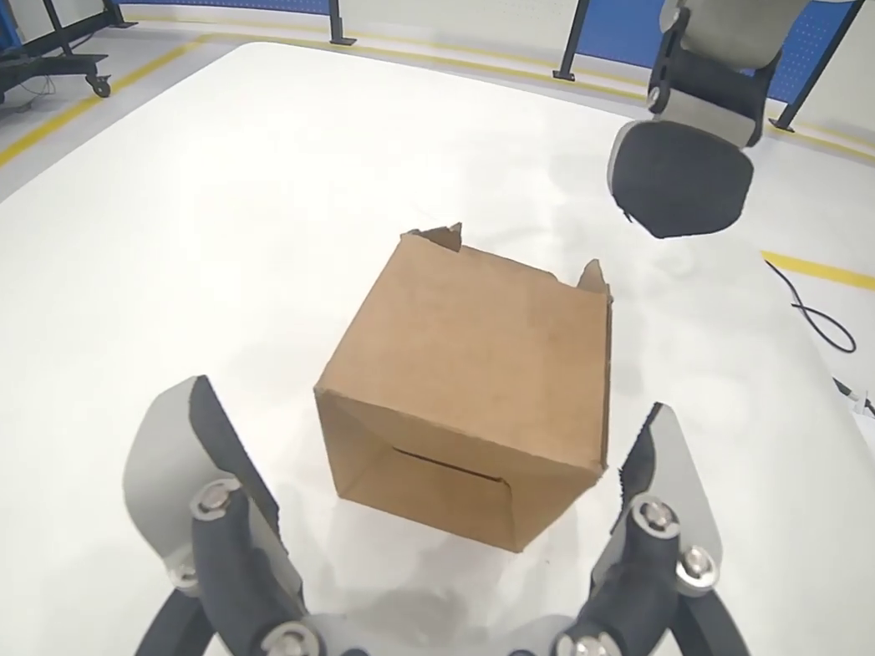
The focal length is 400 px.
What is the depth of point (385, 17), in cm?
233.9
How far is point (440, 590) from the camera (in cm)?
15.4
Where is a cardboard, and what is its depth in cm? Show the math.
Location: (462, 394)
Edges: (337, 348), (607, 420)
Apparent size = sqrt((607 - 337)**2 + (420 - 348)**2) = 279 px
Physical size ~ 7.9 cm
Depth = focal length * physical size / apparent size = 400 * 7.9 / 279 = 11.3 cm
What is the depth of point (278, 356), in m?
0.211
